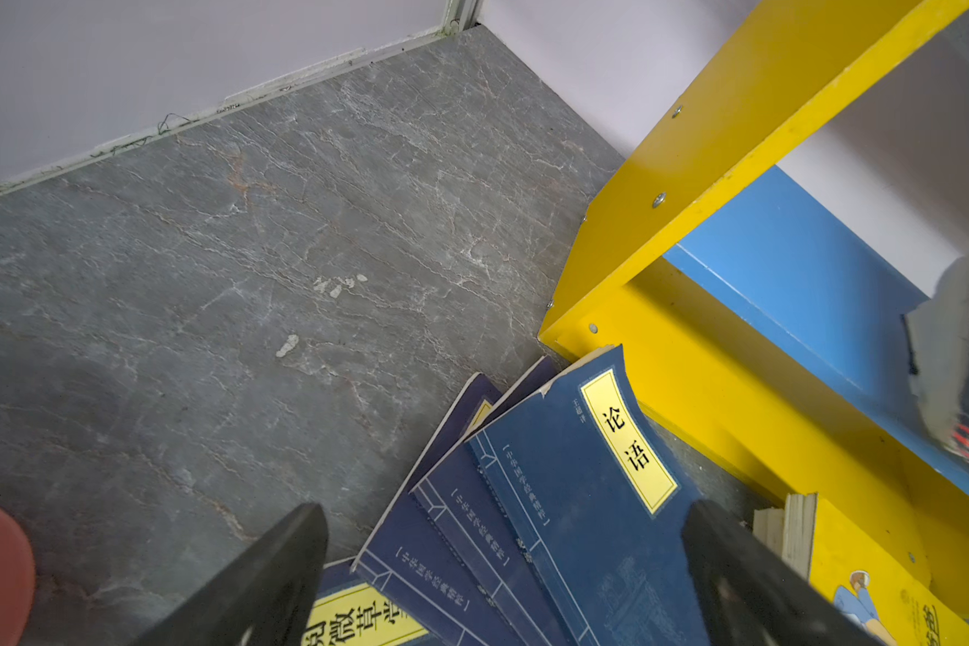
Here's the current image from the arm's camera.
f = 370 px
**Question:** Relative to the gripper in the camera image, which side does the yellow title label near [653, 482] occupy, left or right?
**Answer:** right

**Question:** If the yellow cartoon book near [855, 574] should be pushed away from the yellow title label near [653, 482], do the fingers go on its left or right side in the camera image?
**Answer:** left

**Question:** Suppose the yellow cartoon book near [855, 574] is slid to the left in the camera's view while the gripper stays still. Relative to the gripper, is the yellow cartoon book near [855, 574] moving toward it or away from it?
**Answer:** toward it

